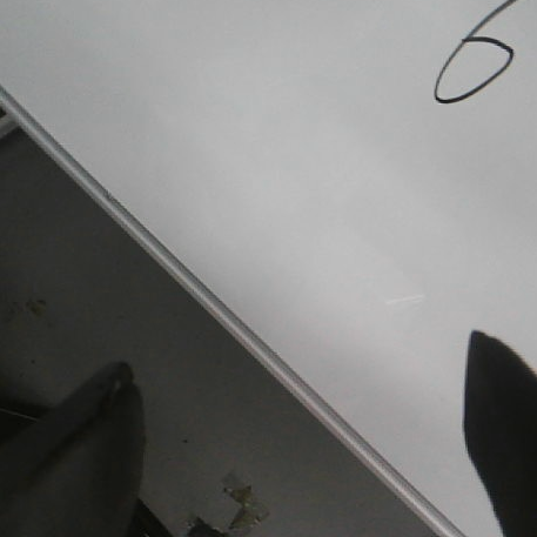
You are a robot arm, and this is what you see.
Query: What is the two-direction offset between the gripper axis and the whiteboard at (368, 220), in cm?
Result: right: 4.2, then down: 4.7
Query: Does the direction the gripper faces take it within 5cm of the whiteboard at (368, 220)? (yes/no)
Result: no
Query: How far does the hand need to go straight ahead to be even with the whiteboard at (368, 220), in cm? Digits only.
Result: 25.6
